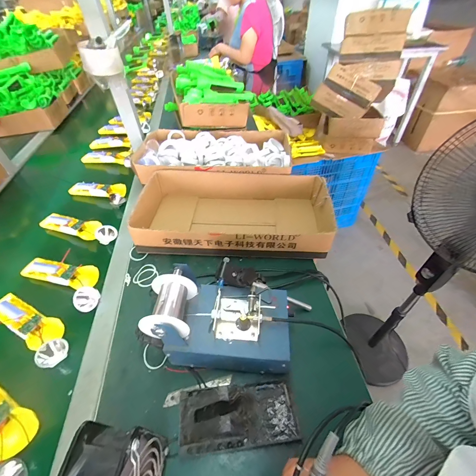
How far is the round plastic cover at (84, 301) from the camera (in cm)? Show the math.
Edges: (72, 299), (100, 299)
Actual span ≈ 5.2 cm
Span in pixels = 100 − 72 = 28 px
Focal length ≈ 250 px
Distance = focal length × actual span ÷ span in pixels = 250 × 5.2 ÷ 28 = 46.4 cm
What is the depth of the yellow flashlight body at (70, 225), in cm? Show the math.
Edges: (40, 221), (96, 231)
Actual span ≈ 13.7 cm
Span in pixels = √((96 − 40)² + (231 − 221)²) = 57 px
Distance = focal length × actual span ÷ span in pixels = 250 × 13.7 ÷ 57 = 60.1 cm
